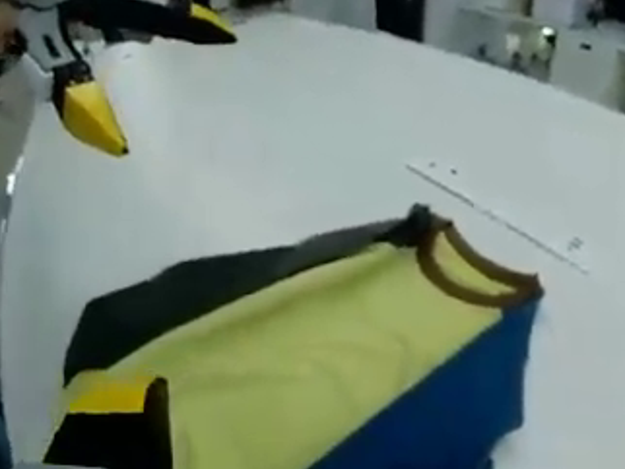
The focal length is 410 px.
Input: Tell me the distance from the viewpoint to the pale strip located at column 499, row 212.
A) 240 millimeters
B) 892 millimeters
C) 125 millimeters
D) 463 millimeters
Output: D
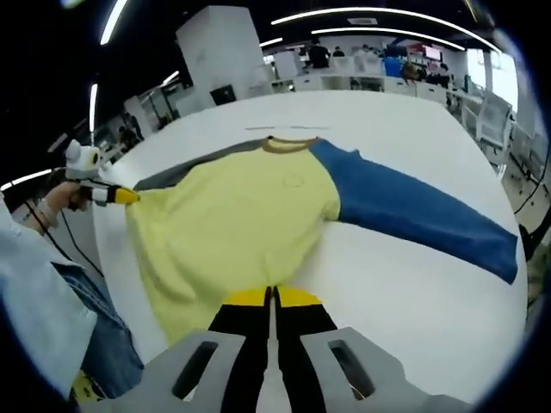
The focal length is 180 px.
Input: Tell me the distance from the viewpoint to point column 403, row 280.
A) 132 millimeters
B) 29 millimeters
C) 48 millimeters
D) 80 millimeters
Output: A
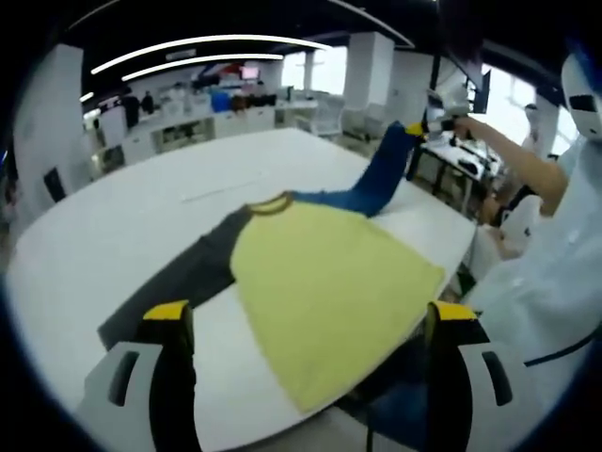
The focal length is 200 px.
Input: Tell me the distance from the viewpoint to the yellow shirt located at column 329, row 287.
A) 325 millimeters
B) 153 millimeters
Output: A
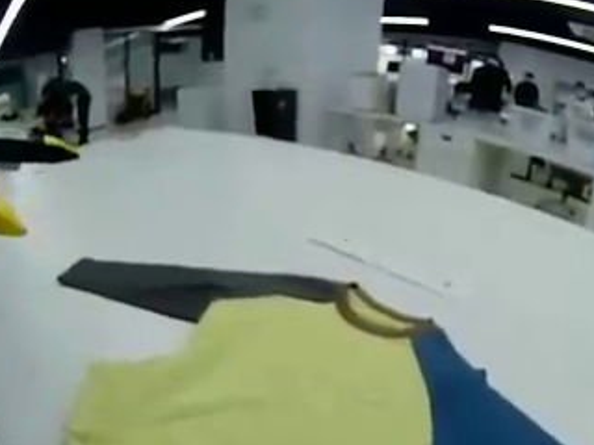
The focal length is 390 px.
Input: Tell me the distance from the viewpoint to the table located at column 574, row 336.
A) 44 millimeters
B) 438 millimeters
C) 204 millimeters
D) 95 millimeters
Output: B
